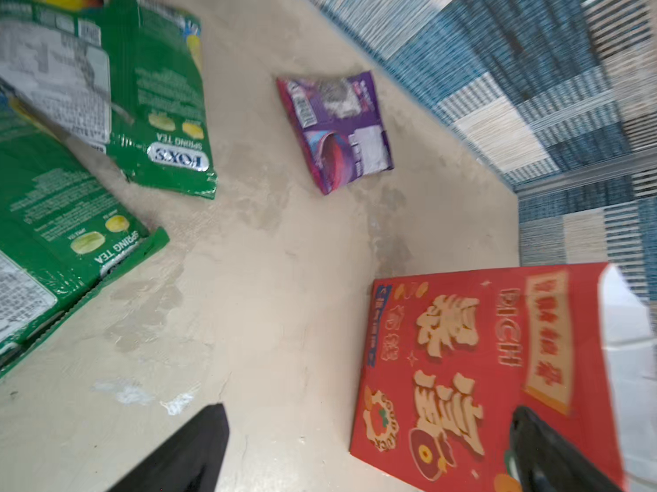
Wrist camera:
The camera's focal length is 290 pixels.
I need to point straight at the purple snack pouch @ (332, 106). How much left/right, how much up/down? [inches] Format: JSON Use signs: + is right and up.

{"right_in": -1.5, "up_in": 3.0}

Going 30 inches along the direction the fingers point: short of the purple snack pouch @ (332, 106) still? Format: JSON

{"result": false}

